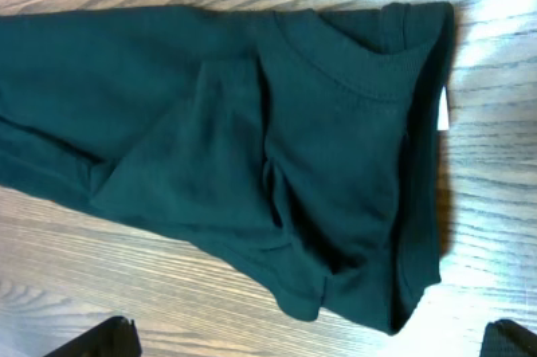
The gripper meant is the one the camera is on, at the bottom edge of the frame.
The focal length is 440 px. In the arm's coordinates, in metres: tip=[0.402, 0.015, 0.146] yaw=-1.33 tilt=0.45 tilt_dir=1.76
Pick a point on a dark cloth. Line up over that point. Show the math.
Dark cloth: at (227, 129)
Spot straight below the gripper: (437, 151)
Error right in the image ~ -0.112 m
Error up in the image ~ 0.000 m
Image right, in the arm's axes = (cos(yaw), sin(yaw)) = (cos(-1.33), sin(-1.33)) = (0.238, -0.971)
Image up, in the arm's axes = (-sin(yaw), cos(yaw)) = (0.971, 0.238)
Move = error right * image right + error up * image up = -0.112 * (0.238, -0.971) + 0.000 * (0.971, 0.238) = (-0.027, 0.109) m
Goal = tip + move = (0.402, 0.015) + (-0.027, 0.109) = (0.375, 0.124) m
Distance to move = sqrt((-0.027)**2 + 0.109**2) = 0.112 m
Lined up already (within 0.02 m)? 0.112 >= 0.02, so no
